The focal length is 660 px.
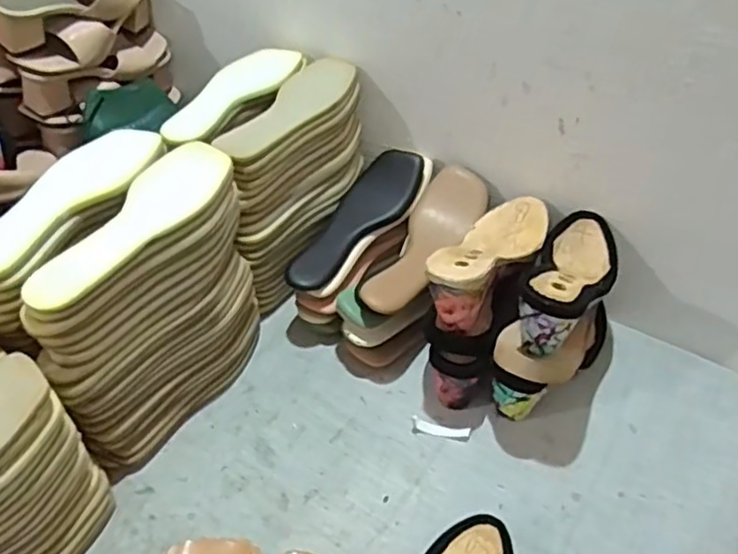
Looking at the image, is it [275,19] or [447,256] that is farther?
[275,19]

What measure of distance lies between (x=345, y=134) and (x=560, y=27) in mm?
280

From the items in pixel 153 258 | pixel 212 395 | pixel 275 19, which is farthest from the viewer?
pixel 275 19

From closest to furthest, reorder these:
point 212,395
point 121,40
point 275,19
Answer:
1. point 212,395
2. point 275,19
3. point 121,40

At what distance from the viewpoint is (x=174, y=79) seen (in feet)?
3.444

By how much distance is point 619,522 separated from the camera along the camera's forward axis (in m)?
0.643

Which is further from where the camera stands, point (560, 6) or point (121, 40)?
point (121, 40)

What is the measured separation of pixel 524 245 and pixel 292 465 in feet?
1.150

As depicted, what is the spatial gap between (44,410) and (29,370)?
35 mm

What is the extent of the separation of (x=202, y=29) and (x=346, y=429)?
24.43 inches

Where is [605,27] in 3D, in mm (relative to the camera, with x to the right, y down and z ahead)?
(226, -239, 638)

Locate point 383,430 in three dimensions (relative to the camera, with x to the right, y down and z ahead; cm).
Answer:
(1.5, 16.7, 72.4)

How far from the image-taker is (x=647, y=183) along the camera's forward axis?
0.704 meters

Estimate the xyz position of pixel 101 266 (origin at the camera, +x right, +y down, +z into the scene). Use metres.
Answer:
(-0.229, -0.009, 0.562)

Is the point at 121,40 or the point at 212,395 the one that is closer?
the point at 212,395

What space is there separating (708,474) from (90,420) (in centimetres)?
61.2

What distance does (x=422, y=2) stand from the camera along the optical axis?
718 millimetres

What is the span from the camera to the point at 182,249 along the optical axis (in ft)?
2.039

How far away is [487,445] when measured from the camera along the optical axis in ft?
2.317

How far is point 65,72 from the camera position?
872mm

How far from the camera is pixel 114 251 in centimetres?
57.3

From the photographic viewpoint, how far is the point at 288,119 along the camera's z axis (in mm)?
754

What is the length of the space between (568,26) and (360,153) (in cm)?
31.5
